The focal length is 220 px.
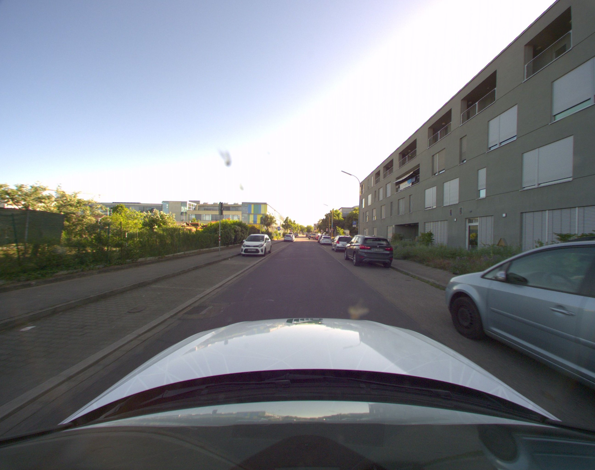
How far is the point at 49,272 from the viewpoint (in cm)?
578

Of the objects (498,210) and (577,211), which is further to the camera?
(498,210)

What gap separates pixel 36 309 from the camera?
3891 millimetres

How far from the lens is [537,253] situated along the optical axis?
2.74 m

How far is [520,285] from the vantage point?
8.89 ft

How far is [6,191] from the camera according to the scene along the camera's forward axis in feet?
23.7

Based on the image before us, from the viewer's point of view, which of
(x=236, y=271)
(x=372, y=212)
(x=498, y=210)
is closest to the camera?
(x=236, y=271)

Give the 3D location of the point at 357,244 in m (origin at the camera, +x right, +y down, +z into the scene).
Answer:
(2.80, 0.55, 11.09)

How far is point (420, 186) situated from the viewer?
91.9ft

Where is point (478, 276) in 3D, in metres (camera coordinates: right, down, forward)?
(2.70, 0.64, 3.40)

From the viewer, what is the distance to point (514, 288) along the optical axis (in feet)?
9.18

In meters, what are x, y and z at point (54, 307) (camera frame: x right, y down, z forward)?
(-4.46, 1.32, 4.02)

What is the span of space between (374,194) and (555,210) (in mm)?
34378

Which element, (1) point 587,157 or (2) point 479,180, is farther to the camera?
(2) point 479,180

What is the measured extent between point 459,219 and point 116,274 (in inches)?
987

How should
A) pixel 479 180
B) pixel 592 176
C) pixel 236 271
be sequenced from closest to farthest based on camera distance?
1. pixel 236 271
2. pixel 592 176
3. pixel 479 180

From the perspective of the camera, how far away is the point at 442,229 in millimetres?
23714

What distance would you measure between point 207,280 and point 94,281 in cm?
288

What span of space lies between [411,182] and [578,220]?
772 inches

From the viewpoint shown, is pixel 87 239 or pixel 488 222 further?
pixel 488 222

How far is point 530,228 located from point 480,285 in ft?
54.1

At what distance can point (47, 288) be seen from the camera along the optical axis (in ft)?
17.0

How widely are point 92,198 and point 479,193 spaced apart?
25196mm
